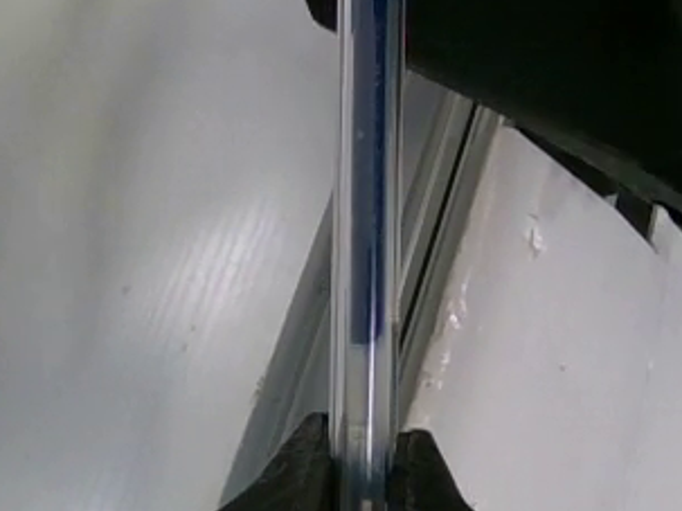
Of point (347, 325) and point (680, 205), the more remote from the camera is point (680, 205).
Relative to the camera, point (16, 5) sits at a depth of 296 mm.
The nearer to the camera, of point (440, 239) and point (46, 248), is point (46, 248).
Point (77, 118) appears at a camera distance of 302 mm.
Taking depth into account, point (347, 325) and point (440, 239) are 271 mm apart.
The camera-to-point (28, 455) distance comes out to 279 mm.
